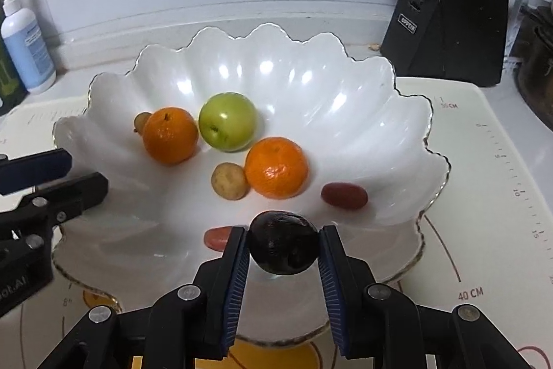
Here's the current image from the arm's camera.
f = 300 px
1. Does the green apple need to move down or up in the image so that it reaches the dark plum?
Down.
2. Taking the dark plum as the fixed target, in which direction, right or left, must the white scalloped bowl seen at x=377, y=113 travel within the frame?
Left.
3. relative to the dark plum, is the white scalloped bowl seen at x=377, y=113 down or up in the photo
Up.
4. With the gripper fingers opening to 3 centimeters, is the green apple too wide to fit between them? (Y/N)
Y.
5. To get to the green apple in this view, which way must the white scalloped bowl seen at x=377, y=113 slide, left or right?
Left.
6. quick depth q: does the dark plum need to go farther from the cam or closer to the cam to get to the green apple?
Farther.
